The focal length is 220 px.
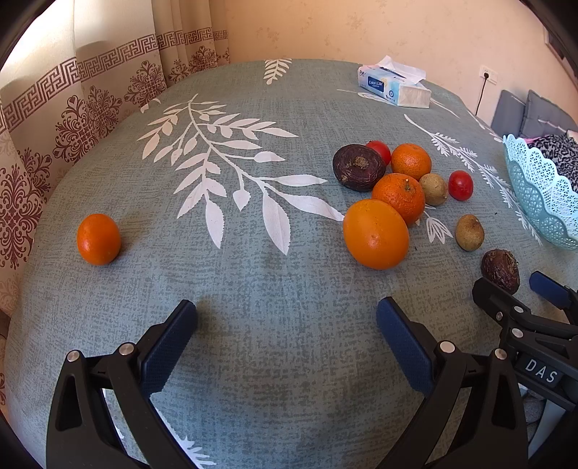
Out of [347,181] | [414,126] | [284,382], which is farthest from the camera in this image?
[414,126]

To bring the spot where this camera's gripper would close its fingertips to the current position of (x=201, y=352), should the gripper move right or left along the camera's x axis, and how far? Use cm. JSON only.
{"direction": "left", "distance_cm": 4.3}

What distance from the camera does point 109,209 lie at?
6.18 inches

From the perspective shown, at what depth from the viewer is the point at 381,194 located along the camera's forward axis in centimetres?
13.3

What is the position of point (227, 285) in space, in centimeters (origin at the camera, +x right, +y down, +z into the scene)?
(-3.3, 2.6, 11.9)

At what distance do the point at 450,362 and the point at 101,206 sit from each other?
266 mm

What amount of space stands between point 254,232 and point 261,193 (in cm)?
3.7

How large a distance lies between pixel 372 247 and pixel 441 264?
6.6 cm

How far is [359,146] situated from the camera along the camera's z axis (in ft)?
0.527

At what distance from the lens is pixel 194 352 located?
3.77 inches

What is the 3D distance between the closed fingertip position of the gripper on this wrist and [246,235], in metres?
0.046

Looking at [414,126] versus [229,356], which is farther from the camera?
[414,126]

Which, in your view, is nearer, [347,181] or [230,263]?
[230,263]

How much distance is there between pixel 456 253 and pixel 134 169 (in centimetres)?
30.9

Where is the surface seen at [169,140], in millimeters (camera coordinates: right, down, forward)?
(-141, -119, 224)

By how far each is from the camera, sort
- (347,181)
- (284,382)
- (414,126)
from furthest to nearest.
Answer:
(414,126)
(347,181)
(284,382)

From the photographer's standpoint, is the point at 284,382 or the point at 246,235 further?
the point at 246,235

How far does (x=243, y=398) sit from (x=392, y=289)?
9.9 cm

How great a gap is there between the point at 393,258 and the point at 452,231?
8.5 centimetres

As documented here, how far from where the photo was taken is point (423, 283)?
0.117 meters

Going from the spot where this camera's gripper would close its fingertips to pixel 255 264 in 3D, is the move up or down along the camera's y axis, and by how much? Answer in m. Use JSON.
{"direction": "up", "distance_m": 0.020}

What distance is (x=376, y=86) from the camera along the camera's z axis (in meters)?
0.312

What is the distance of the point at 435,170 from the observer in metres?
0.189

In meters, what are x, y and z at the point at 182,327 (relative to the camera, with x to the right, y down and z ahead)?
(-0.048, 0.041, 0.088)

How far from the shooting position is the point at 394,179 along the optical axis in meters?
0.131

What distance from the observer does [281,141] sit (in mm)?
212

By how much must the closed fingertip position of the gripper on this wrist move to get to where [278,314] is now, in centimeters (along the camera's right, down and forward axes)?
(-0.4, 0.4, -2.1)
